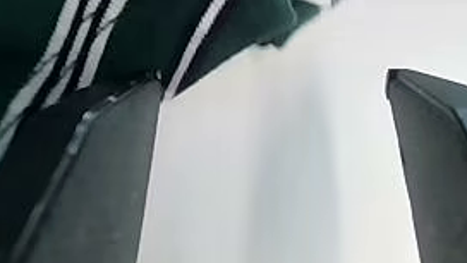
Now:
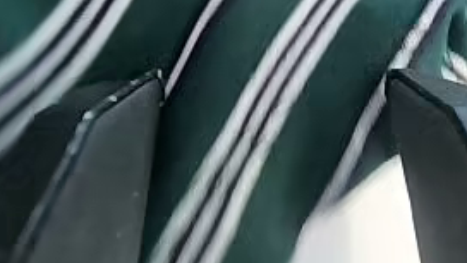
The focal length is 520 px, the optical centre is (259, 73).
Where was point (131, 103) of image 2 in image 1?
on the gripper
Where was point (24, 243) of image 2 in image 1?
on the gripper
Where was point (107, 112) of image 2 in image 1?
on the gripper
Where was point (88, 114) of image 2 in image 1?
on the gripper
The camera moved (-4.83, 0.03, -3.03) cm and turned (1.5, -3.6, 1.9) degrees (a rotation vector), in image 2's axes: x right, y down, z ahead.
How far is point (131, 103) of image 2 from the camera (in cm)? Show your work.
Same point in image 1: it moves with the camera, so can't triangulate
Depth by eye ~ 7.7 cm
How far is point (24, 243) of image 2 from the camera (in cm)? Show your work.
Same point in image 1: it moves with the camera, so can't triangulate
Depth by eye ~ 5.6 cm
